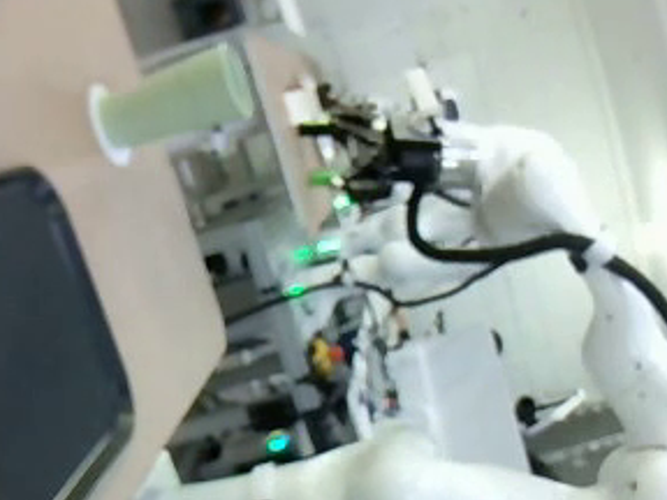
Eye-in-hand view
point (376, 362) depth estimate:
3.0 m.
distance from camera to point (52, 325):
0.7 m.
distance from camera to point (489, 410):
2.5 m.
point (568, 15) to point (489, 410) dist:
3.4 m.
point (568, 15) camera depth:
5.1 m.
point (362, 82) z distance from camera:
5.2 m.
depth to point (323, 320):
2.6 m.
